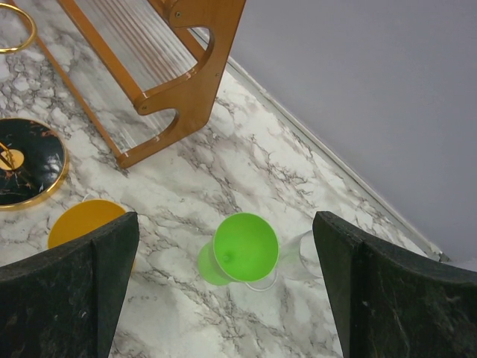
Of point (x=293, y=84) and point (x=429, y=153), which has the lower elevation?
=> point (x=293, y=84)
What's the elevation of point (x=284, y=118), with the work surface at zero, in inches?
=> 0
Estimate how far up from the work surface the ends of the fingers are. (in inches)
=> 14
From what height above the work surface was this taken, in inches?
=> 20
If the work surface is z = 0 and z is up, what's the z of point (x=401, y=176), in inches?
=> 3
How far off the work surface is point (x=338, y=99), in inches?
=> 4
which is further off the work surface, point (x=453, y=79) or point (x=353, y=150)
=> point (x=453, y=79)
